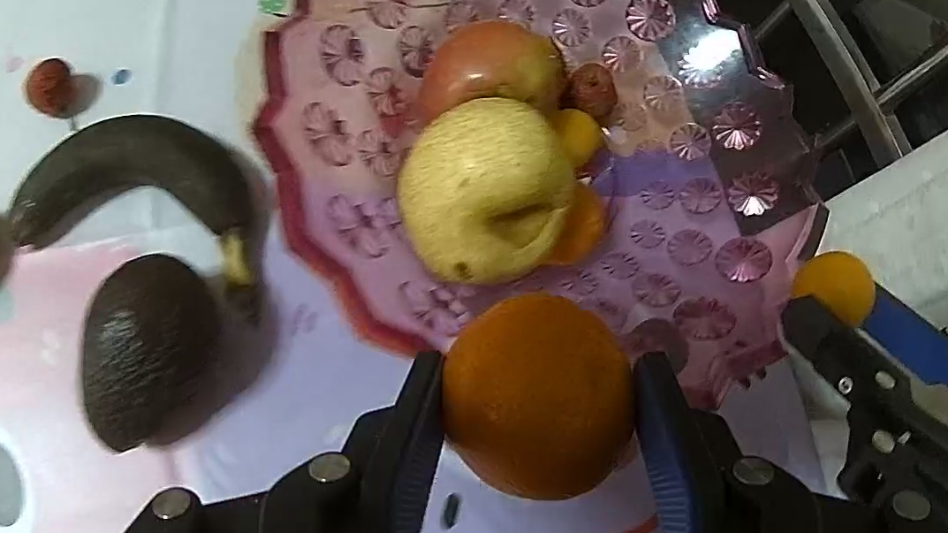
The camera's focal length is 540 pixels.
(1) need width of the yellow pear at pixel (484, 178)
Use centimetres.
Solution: About 6.3 centimetres.
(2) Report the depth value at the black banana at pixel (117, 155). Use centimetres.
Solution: The black banana at pixel (117, 155) sits about 18.9 centimetres away.
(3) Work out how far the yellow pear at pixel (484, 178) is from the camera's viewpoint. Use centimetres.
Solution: Close to 17.9 centimetres.
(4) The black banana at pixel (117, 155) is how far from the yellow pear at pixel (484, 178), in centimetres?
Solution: I'd say 17.0 centimetres.
